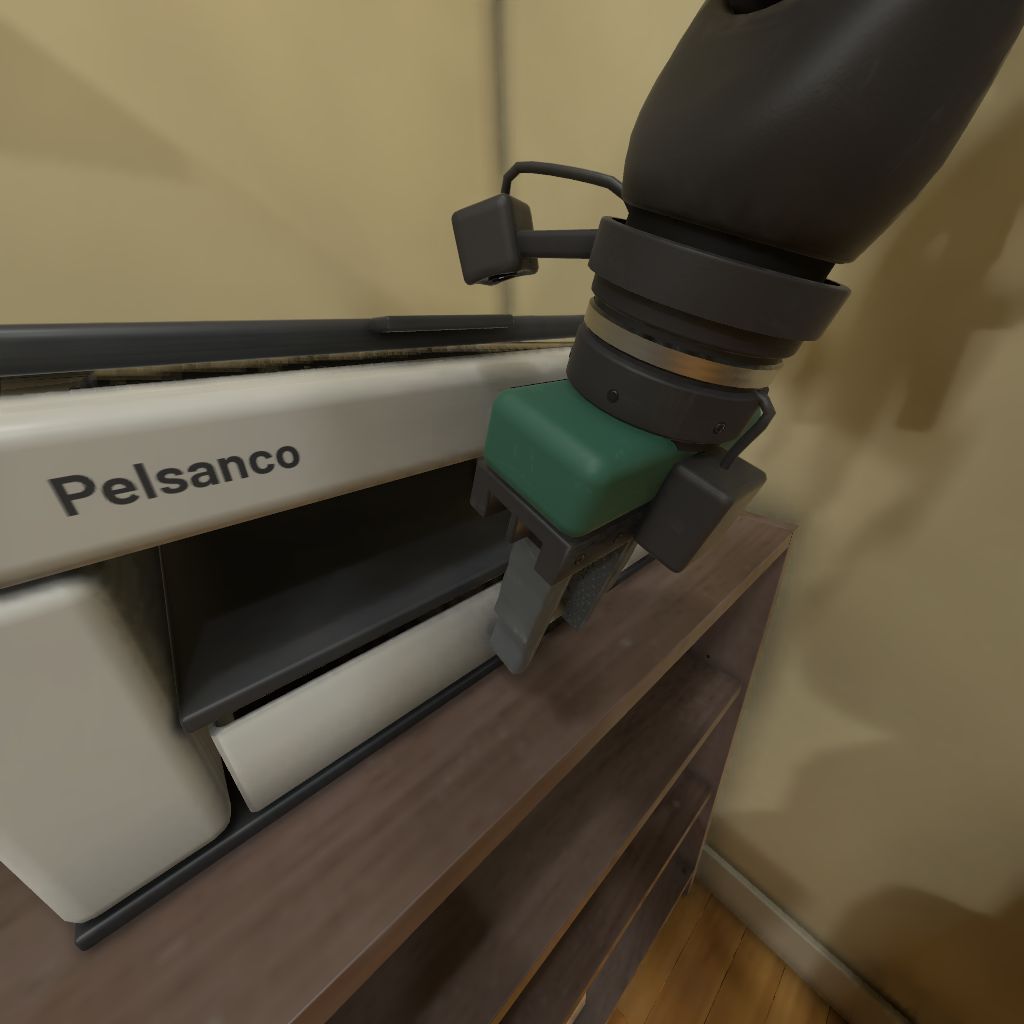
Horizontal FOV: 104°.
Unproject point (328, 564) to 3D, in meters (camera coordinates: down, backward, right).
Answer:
(0.030, -0.227, -0.105)

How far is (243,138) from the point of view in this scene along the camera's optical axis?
0.40 metres

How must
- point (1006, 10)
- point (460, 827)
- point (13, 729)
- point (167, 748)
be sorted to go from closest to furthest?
point (1006, 10) → point (13, 729) → point (167, 748) → point (460, 827)

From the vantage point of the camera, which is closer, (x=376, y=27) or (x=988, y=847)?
(x=988, y=847)

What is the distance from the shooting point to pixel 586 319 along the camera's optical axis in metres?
0.12

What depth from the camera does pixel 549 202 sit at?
54.0cm

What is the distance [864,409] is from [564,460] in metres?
0.41

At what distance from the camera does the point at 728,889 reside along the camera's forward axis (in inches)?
26.10

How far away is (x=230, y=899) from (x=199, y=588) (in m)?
0.14

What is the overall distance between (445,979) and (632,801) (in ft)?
0.63

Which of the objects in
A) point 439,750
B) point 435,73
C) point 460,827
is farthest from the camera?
point 435,73

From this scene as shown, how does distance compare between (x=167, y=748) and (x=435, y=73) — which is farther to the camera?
(x=435, y=73)

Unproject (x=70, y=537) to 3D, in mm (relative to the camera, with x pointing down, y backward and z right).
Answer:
(7, -106, -117)

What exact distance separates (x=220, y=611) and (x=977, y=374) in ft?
1.76

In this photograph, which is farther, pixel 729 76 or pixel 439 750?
pixel 439 750

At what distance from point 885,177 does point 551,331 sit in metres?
0.22

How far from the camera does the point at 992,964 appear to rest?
419 millimetres

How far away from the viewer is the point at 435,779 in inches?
7.41

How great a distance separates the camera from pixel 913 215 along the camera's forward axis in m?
0.31

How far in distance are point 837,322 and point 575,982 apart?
2.283ft

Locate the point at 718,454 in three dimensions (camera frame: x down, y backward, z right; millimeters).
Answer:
(-20, -136, 71)

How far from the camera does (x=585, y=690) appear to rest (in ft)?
0.76

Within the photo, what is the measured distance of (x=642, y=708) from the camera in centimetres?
45.8
